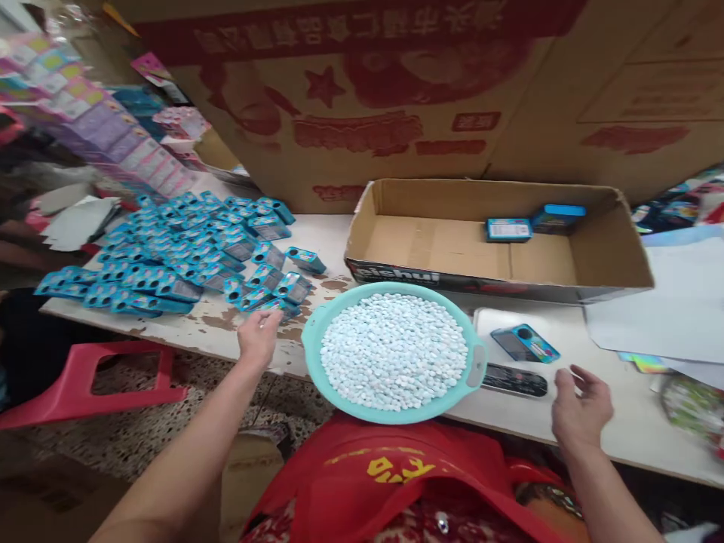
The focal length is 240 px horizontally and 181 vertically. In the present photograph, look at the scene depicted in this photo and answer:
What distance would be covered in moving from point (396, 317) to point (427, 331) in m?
0.07

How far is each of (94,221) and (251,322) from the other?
1.11 meters

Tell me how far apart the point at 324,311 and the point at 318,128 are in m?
0.46

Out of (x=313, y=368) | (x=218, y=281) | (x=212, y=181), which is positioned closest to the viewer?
(x=313, y=368)

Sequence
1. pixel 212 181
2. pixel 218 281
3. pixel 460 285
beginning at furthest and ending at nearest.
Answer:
pixel 212 181 > pixel 218 281 > pixel 460 285

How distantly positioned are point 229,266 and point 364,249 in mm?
358

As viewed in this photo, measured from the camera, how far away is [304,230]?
0.72 metres

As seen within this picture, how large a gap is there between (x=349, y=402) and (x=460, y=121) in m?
0.66

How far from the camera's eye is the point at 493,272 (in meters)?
0.58

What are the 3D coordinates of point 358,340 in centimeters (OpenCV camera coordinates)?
(-0.7, 18.2, 47.4)

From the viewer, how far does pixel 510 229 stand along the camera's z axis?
1.962ft

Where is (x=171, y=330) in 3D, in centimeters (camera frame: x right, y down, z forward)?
(-48.0, 19.6, 60.7)

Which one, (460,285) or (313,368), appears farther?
(460,285)

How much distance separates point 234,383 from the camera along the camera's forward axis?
33.3 centimetres

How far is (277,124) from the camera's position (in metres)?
0.43

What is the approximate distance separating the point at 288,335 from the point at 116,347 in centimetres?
83.2

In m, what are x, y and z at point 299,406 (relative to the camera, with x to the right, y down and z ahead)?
(-0.272, 0.779, 1.048)

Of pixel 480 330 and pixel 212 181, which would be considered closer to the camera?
pixel 480 330

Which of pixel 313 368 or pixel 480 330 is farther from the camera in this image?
pixel 480 330

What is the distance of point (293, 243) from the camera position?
0.69 m

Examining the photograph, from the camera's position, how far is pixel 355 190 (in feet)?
2.04

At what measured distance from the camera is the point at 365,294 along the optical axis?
1.668ft

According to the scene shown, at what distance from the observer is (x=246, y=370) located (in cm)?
35.1
